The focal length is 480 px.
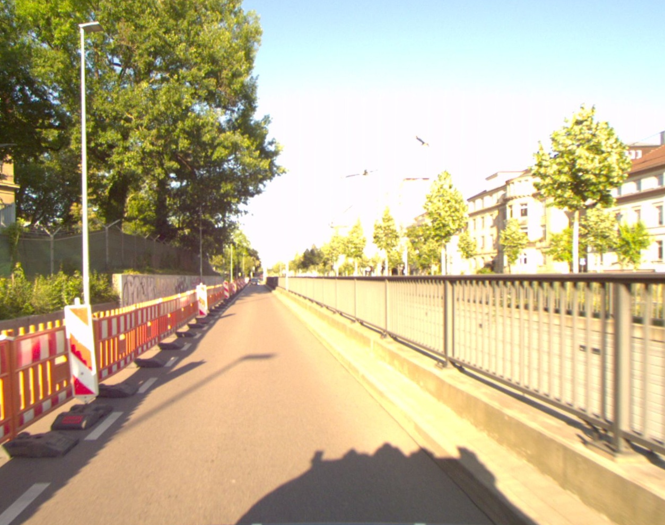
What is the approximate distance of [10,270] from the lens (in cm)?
1289

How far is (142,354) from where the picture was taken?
8.72 metres

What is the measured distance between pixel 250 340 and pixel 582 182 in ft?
30.7

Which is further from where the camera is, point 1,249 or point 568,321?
point 1,249

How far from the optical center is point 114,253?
69.2 feet

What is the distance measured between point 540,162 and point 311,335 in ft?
24.8

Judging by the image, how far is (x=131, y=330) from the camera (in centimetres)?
791

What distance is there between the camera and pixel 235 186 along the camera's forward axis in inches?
1185

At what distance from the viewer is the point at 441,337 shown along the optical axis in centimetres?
535

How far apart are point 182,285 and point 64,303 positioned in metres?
17.9

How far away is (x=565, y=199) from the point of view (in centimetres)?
1354

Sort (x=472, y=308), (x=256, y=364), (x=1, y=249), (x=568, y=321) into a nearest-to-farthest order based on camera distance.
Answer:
1. (x=568, y=321)
2. (x=472, y=308)
3. (x=256, y=364)
4. (x=1, y=249)

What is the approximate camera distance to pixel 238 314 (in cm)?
2005

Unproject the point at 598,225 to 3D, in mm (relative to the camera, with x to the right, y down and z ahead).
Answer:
(16829, -2309, 34847)

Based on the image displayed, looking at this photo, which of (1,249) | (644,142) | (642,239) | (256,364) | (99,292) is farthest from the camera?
(644,142)

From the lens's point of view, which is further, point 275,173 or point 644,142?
point 644,142

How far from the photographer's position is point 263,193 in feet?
121

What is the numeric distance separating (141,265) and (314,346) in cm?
1814

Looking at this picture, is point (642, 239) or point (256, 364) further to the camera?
point (642, 239)

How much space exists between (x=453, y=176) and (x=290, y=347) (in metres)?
15.8

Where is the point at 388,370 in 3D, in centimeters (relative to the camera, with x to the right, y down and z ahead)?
(72, 151, 688)

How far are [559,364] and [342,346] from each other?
6.73 meters

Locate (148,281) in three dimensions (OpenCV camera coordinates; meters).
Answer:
(-8.31, 0.83, 20.52)
